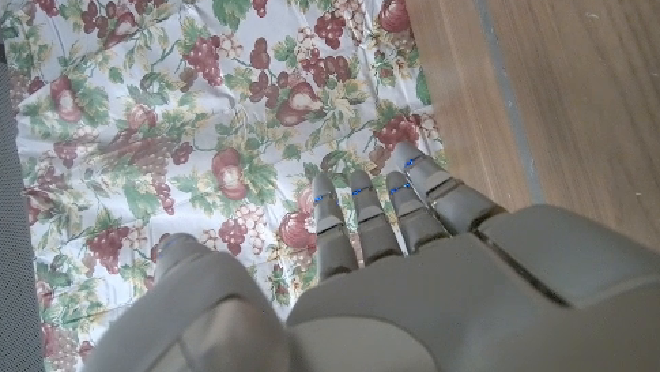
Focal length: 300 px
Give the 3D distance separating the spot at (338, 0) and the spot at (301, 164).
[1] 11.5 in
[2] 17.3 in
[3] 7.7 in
[1]

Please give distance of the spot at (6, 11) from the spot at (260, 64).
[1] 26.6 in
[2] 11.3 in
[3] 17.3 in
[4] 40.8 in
[1]

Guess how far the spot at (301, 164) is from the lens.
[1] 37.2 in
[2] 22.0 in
[2]

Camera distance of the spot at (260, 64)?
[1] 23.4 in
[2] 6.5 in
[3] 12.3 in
[1]

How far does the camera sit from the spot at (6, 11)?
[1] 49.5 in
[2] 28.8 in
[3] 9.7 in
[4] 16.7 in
[2]

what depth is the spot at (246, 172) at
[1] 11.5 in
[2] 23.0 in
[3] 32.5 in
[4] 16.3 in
[2]

